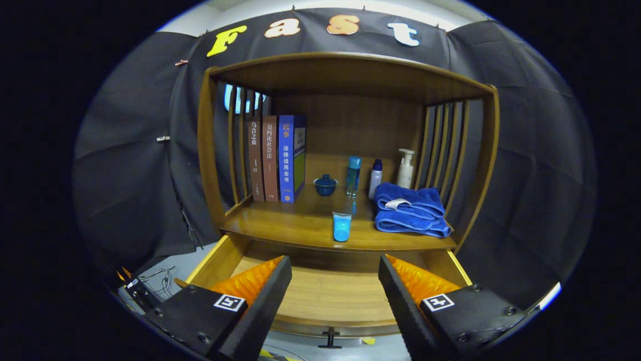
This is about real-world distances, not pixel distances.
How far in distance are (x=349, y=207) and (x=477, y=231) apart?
0.74m

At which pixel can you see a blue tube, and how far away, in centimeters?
(342,226), 35.5 centimeters

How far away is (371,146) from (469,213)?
1.290 ft

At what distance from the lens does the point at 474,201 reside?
0.827 feet

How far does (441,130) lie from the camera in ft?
1.33

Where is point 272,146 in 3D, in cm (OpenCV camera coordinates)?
(-12.4, -10.1, 45.2)

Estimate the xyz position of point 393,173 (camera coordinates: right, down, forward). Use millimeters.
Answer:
(252, -30, 593)

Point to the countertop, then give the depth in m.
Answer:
(288, 225), 0.384 m

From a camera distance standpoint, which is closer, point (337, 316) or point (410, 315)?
point (410, 315)

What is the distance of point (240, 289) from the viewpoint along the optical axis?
84mm

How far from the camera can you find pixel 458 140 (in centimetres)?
33.9

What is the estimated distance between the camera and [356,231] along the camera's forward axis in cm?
36.7

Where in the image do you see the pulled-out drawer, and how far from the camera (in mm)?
(333,297), 298 mm

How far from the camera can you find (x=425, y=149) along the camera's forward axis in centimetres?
51.7

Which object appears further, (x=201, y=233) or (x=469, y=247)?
(x=201, y=233)

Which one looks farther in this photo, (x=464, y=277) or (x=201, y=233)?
(x=201, y=233)

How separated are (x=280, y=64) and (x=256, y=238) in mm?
374

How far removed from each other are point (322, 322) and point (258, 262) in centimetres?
22.7

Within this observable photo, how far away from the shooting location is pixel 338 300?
29.0 cm

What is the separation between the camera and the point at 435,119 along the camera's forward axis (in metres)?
0.43
